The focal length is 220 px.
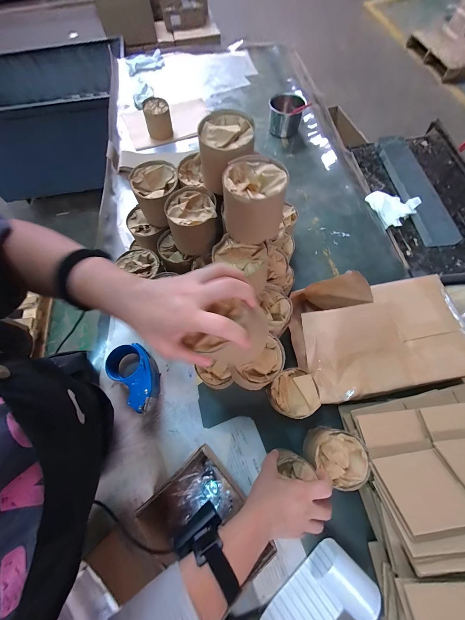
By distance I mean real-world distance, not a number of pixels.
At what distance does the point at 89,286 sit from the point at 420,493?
0.657 metres

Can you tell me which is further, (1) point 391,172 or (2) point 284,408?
(1) point 391,172

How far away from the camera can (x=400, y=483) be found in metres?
0.431

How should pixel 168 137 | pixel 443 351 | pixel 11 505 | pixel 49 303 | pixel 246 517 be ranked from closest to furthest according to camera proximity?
pixel 11 505 < pixel 246 517 < pixel 443 351 < pixel 168 137 < pixel 49 303

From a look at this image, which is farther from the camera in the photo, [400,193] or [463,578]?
[400,193]

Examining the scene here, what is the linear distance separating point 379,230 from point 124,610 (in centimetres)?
91.6

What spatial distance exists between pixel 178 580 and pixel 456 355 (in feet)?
2.070

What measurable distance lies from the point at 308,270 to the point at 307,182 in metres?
0.350

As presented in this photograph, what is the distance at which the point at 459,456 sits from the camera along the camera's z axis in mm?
352

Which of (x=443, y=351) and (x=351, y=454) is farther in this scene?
(x=443, y=351)

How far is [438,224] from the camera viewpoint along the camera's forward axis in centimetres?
68.6

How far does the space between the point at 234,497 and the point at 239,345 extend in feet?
1.218

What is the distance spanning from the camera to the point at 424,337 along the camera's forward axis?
50.0 cm

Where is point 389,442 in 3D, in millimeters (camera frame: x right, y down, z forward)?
(275, 236, 386)

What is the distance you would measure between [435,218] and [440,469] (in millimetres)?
664

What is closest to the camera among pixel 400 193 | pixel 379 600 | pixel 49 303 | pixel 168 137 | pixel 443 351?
pixel 379 600

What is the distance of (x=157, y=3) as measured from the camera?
1648mm

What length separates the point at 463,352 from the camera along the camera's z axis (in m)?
0.483

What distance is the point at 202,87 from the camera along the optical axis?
43.58 inches

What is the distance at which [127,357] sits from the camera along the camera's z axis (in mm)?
515

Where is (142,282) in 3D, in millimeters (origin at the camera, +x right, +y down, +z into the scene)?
(-102, -30, 249)

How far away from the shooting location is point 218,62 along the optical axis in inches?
44.16

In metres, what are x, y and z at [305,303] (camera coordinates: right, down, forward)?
(0.188, -0.013, 0.586)
